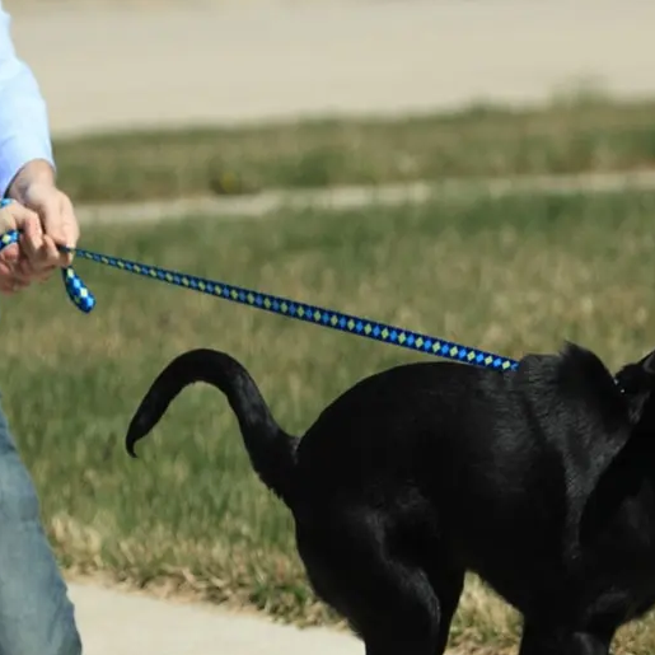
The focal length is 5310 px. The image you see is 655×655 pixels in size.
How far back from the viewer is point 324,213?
21208 mm

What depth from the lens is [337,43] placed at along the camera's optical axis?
3623cm

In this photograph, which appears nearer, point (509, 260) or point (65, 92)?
point (509, 260)

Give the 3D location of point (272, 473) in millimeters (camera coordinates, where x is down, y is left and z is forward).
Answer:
(257, 96, 9336)

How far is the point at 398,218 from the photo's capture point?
68.9ft

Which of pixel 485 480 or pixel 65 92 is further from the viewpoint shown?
pixel 65 92

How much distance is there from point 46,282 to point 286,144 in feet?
19.3

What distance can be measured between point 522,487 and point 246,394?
0.76m

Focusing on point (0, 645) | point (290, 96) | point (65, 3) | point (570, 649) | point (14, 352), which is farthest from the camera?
point (65, 3)

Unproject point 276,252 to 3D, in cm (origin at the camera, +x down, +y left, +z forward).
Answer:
(-28, 19, 1967)

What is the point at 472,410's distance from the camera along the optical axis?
8921 mm

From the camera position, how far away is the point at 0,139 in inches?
415

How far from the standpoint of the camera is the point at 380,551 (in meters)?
8.87

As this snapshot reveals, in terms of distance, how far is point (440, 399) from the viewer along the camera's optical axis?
9.01 metres

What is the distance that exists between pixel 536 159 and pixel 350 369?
8335 mm

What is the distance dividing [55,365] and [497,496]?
25.5ft

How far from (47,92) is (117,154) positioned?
6532mm

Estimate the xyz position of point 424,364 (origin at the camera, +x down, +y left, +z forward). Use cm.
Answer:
(6, -17, 912)

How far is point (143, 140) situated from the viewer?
2614 centimetres

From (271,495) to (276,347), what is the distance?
3155 mm

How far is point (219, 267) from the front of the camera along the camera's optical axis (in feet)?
62.4

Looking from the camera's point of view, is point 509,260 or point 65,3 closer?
point 509,260

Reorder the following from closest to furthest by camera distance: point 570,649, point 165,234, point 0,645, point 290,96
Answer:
point 570,649 < point 0,645 < point 165,234 < point 290,96
